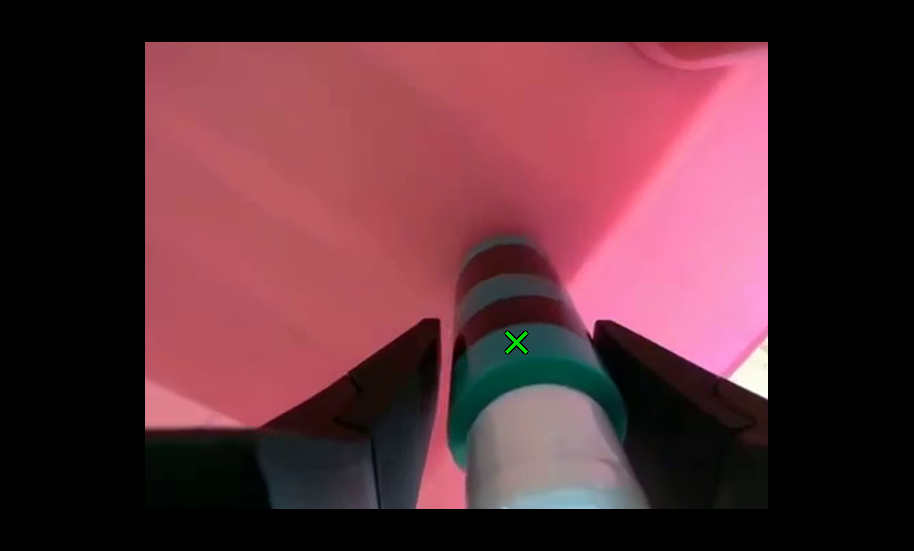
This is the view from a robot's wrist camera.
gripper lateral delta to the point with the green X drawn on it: 0.4 cm left.
